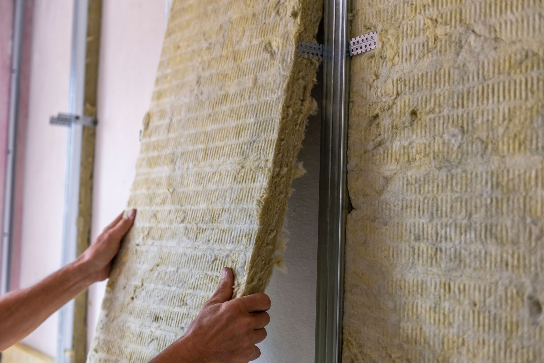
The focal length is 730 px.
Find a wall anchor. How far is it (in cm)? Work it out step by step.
Pixel: (73, 120)
Edges: (49, 119), (97, 121)
Apparent size = sqrt((97 - 49)^2 + (121 - 119)^2) = 48 px
Actual size ≈ 12.5 cm
Distance = focal length * actual size / apparent size = 730 * 12.5 / 48 = 190.1 cm
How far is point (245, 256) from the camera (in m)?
1.135
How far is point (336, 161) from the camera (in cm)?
115.6
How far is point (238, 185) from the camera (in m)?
1.175
